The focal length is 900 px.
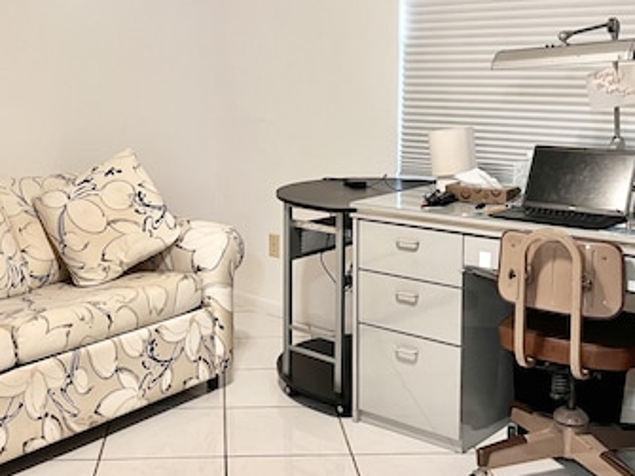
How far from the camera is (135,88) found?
410 centimetres

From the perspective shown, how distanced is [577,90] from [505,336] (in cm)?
105

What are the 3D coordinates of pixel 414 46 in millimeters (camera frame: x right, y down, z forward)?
(403, -803, 3757)

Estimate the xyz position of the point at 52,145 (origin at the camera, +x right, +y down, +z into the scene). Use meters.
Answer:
(-1.15, -0.40, 3.79)

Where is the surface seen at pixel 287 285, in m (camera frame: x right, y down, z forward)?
(-0.12, 0.18, 3.46)

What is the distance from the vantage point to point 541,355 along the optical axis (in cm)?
272

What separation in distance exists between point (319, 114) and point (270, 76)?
343 mm

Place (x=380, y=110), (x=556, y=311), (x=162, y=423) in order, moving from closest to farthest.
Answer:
(x=556, y=311) < (x=162, y=423) < (x=380, y=110)

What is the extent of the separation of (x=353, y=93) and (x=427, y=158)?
460 mm

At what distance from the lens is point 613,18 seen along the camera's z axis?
3.12m

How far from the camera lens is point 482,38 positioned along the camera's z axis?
3562 mm

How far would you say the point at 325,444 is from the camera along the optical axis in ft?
10.2

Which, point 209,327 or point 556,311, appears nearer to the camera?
point 556,311

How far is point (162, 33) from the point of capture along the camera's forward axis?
418 centimetres

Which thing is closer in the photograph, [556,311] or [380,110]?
[556,311]

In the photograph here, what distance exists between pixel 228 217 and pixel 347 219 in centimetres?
137

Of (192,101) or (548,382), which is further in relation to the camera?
(192,101)

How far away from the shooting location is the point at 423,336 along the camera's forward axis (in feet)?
10.1

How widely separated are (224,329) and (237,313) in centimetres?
102

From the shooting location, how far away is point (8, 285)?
3.17 meters

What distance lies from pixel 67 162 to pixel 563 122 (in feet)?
6.78

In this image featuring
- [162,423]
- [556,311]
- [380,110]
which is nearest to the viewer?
[556,311]

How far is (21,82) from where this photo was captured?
362 cm
